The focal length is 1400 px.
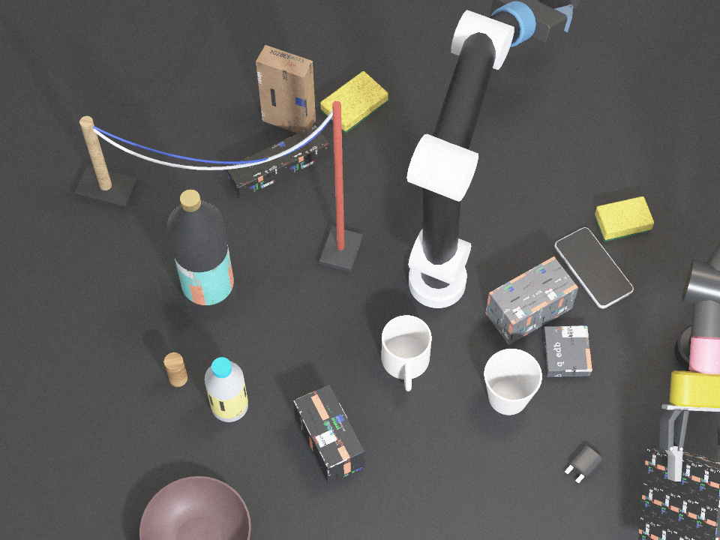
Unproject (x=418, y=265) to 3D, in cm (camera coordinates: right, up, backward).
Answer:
(9.6, 0.8, -229.5)

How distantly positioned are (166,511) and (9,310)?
0.464 meters

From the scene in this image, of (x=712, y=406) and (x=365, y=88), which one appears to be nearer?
(x=712, y=406)

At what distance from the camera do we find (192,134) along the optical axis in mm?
2548

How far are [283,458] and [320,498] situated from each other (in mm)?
90

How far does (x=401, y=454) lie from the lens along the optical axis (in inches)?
88.74

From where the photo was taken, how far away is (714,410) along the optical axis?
1957 mm

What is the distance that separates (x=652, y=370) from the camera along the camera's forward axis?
2.323 m

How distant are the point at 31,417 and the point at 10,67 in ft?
2.335

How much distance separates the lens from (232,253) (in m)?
2.430

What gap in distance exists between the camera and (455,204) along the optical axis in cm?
209.8

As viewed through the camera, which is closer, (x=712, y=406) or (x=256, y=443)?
(x=712, y=406)

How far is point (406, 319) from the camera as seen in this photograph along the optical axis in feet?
7.530

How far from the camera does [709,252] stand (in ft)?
7.969

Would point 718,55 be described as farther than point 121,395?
Yes

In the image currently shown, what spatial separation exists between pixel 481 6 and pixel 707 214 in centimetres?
59.8

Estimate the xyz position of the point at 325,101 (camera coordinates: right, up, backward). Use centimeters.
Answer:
(-6.2, 30.6, -254.9)
